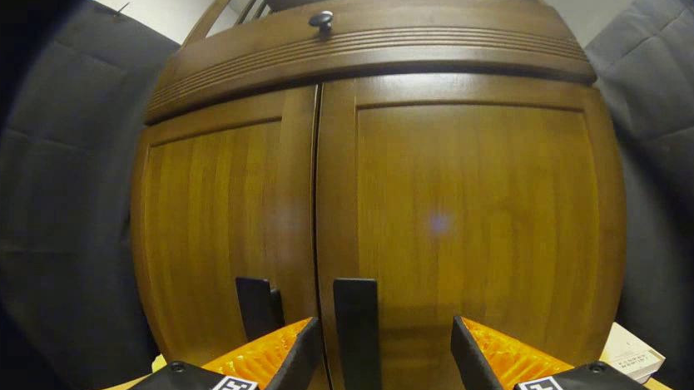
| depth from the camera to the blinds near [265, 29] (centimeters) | Not in frame. |
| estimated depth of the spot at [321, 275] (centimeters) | 20.1 |
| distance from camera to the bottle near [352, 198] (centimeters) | Not visible. |
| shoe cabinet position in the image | [387, 235] |
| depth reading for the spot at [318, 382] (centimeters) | 19.0 |
